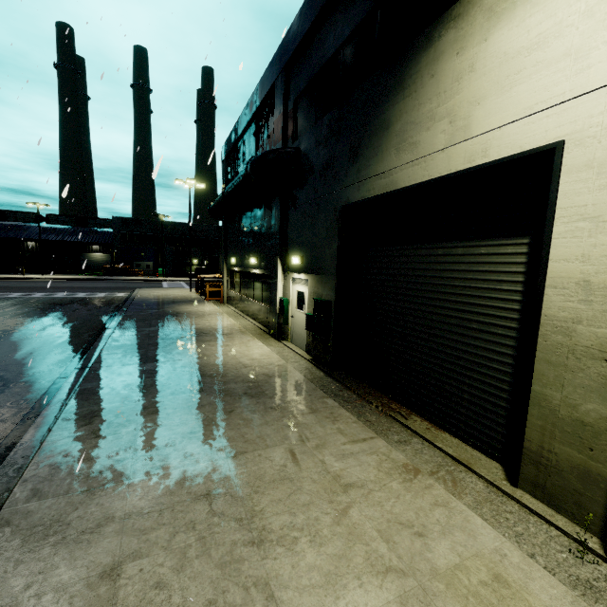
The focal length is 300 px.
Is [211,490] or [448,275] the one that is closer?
[211,490]

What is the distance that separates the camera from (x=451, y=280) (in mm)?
5434

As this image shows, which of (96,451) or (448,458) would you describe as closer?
(96,451)

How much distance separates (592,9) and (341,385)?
7.30 metres

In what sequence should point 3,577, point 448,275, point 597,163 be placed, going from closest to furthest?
point 3,577 → point 597,163 → point 448,275

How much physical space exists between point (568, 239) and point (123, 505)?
6125 millimetres

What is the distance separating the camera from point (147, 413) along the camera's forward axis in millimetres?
5656

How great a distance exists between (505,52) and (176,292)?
27.3 meters

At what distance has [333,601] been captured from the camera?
2.61 metres

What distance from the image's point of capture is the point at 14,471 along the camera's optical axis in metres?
3.98

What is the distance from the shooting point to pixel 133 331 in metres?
12.1

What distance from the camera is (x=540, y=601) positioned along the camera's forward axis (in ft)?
8.77

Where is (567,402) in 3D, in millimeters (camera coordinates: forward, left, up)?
(3668, -3192, -1198)

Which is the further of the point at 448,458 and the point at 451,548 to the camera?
the point at 448,458

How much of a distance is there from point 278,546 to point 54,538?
7.49ft

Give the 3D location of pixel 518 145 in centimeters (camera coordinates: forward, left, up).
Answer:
(412, -291, 214)

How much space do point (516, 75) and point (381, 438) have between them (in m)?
5.85

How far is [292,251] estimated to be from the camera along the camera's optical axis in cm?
1111

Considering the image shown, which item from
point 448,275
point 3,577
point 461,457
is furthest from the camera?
point 448,275

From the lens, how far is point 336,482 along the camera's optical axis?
13.3 feet

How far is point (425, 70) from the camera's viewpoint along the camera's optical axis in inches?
217

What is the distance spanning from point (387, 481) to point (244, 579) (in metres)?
2.16

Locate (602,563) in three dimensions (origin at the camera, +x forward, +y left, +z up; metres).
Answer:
(3.21, -3.16, -2.75)
